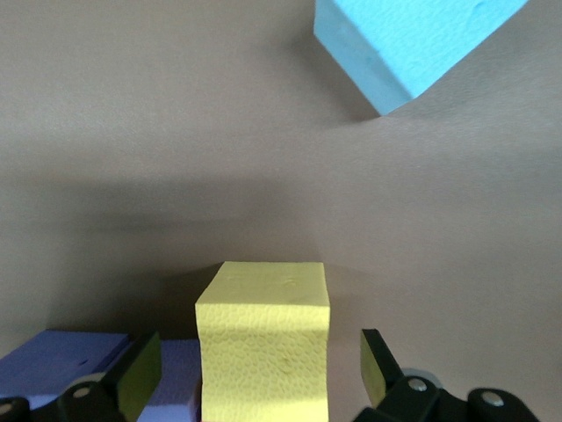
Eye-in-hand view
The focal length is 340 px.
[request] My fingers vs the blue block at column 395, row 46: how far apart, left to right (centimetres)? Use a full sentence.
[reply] The left/right displacement of the blue block at column 395, row 46 relative to the tool tip is 5.3 cm to the right.
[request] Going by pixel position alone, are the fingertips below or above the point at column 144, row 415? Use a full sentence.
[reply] In the picture, the fingertips are above the point at column 144, row 415.
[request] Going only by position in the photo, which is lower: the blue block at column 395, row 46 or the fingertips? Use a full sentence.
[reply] The fingertips are lower in the photo.
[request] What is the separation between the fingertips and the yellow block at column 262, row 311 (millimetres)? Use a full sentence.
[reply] The separation between the fingertips and the yellow block at column 262, row 311 measures 26 mm.
